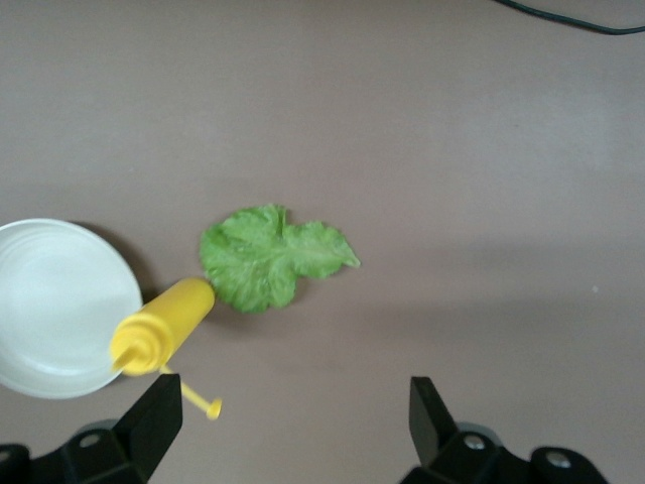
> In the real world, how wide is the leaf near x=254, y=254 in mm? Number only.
98
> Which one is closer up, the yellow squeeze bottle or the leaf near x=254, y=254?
yellow squeeze bottle
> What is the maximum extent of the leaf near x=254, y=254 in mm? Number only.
142
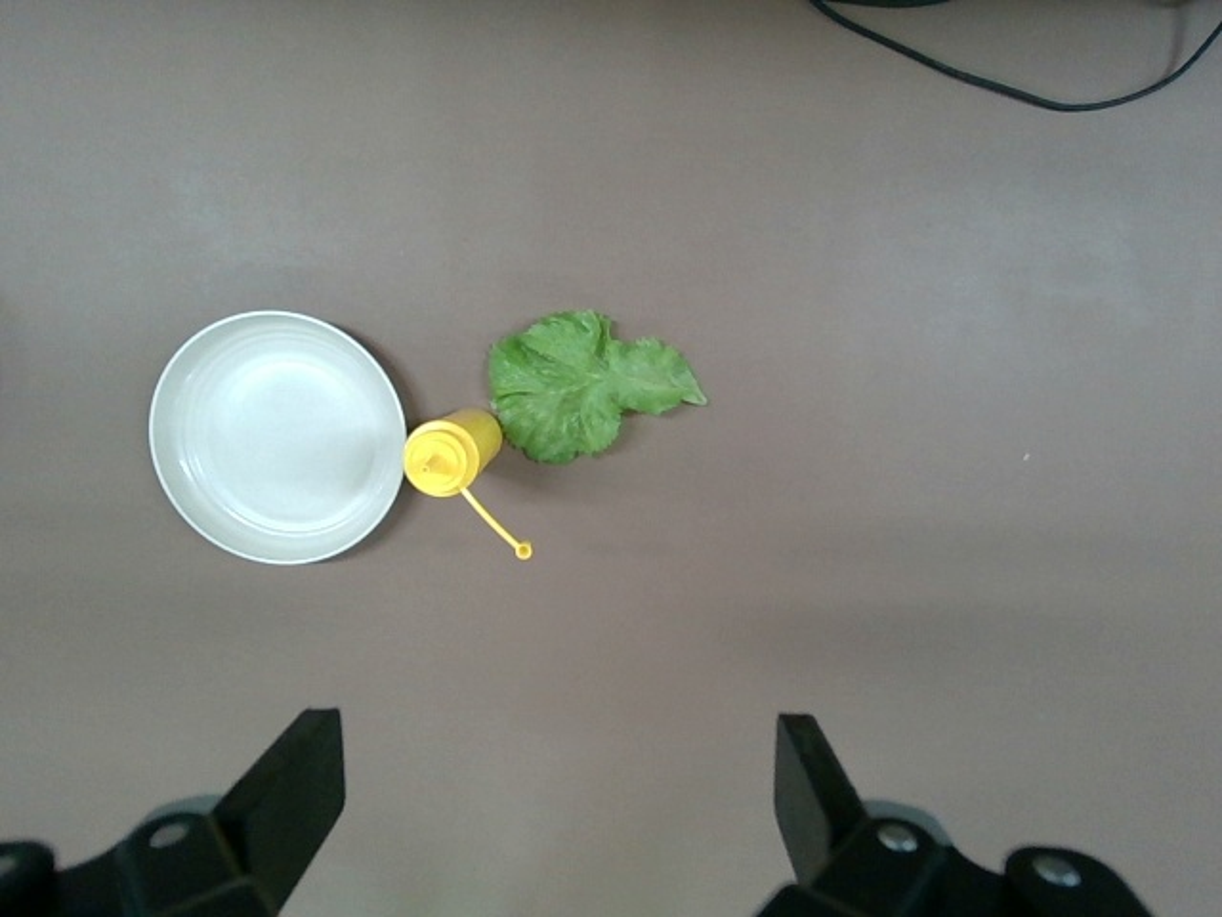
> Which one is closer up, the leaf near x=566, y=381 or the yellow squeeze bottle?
yellow squeeze bottle
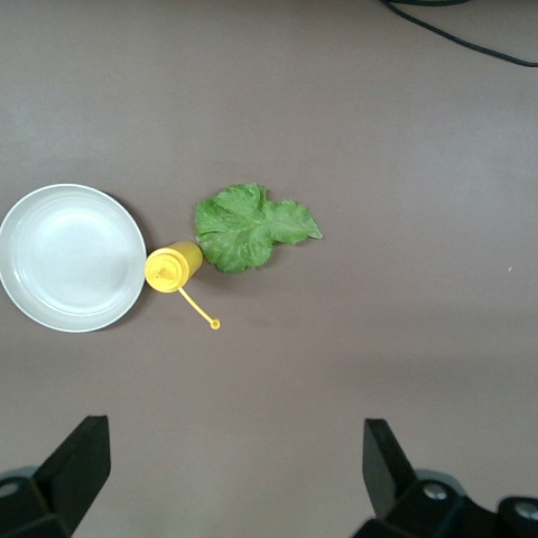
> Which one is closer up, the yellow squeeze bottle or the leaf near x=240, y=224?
yellow squeeze bottle
